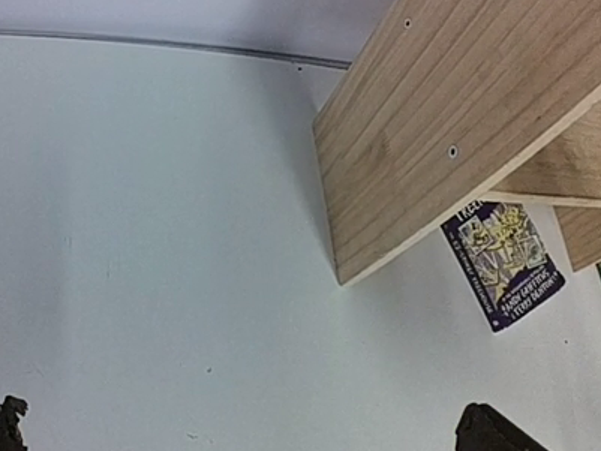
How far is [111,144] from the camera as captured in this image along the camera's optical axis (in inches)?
19.24

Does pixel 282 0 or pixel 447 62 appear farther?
pixel 282 0

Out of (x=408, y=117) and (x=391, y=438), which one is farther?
(x=391, y=438)

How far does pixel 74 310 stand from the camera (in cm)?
41.2

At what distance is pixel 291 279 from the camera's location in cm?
50.5

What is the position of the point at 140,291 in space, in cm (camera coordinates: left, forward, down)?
(14.3, 44.2, 6.1)

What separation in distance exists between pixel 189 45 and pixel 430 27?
0.333m

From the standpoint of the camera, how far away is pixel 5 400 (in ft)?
1.174

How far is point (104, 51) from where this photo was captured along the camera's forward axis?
53.0 cm

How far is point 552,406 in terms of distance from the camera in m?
0.562

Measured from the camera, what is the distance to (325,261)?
52.8 centimetres

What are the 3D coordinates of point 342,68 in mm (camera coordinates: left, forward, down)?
(-60, 675, -213)

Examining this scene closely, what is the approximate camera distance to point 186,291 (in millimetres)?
460

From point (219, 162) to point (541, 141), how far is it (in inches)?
13.24

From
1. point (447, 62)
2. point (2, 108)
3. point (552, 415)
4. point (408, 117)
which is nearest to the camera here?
point (447, 62)

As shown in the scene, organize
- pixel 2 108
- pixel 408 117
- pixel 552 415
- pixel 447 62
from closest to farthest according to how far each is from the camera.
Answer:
pixel 447 62 → pixel 408 117 → pixel 2 108 → pixel 552 415

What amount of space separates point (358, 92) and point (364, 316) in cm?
22.6

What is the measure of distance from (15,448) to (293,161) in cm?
49.4

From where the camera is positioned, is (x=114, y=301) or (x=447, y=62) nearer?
(x=447, y=62)

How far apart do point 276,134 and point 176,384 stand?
296 millimetres

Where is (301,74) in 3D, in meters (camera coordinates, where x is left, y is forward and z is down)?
(-0.004, 0.626, -0.190)

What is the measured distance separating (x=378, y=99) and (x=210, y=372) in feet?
0.950

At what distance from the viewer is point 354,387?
0.482 meters
